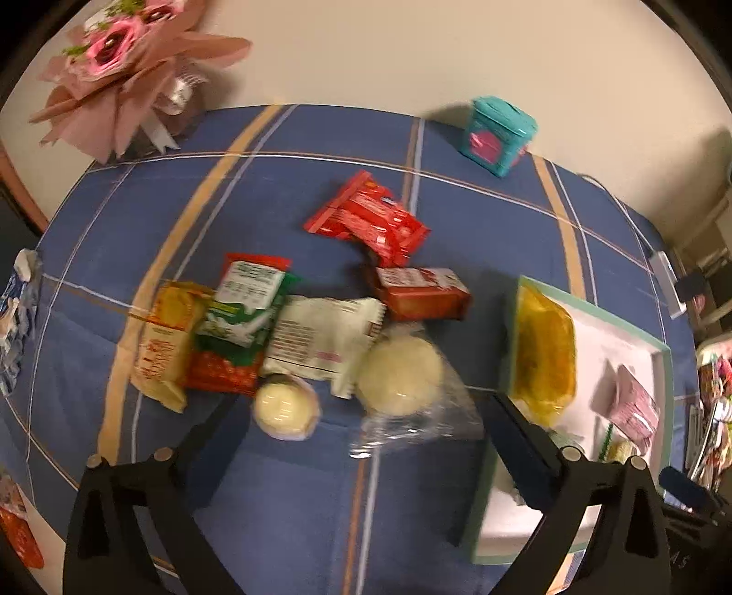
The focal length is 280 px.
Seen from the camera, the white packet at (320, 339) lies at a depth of 173 mm.
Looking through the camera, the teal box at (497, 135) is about 262 mm away.
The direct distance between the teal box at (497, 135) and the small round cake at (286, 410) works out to 357 mm.
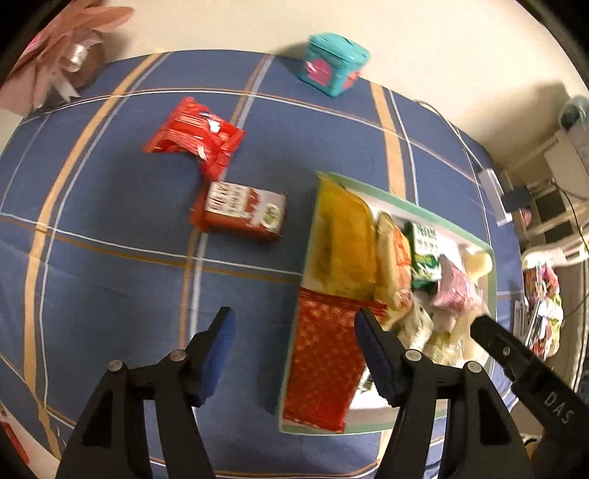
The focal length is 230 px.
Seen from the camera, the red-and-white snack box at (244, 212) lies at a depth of 182 mm.
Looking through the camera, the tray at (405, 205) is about 223 mm away.
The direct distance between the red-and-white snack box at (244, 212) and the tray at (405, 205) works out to 168 mm.
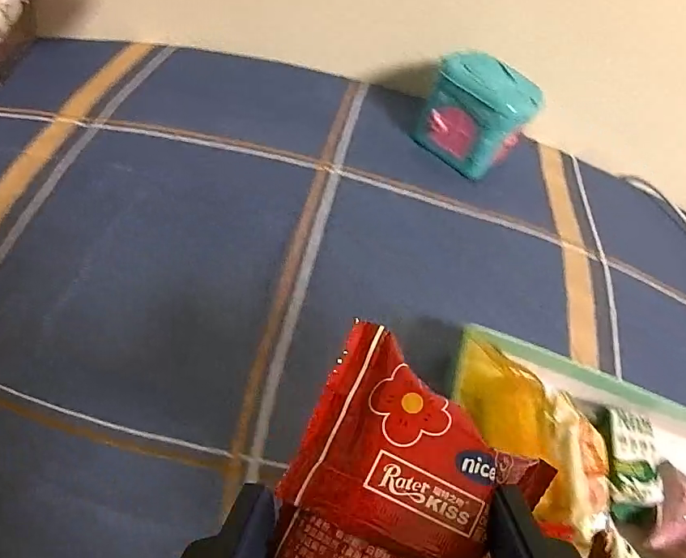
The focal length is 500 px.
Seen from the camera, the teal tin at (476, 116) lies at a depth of 376 mm.
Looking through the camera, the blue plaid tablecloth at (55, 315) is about 257 mm away.
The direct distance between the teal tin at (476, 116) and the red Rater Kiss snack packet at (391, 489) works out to 342 mm.
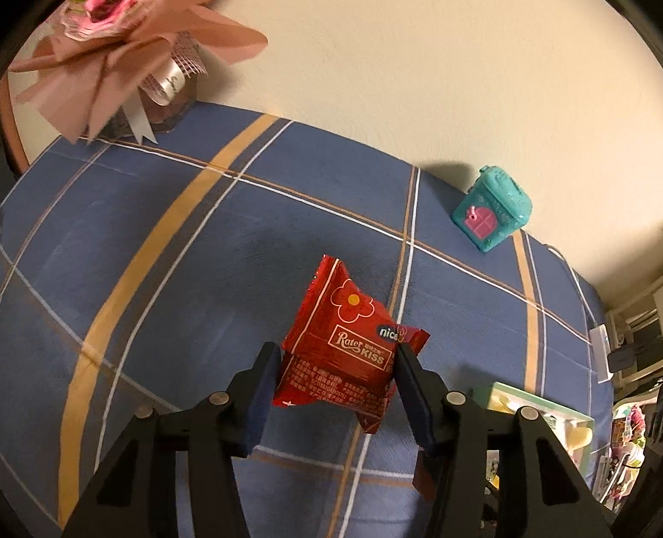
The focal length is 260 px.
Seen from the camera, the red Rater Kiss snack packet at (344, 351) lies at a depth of 107 mm.
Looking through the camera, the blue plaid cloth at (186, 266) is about 202 mm away.
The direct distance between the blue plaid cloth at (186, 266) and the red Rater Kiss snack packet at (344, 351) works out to 166 mm.
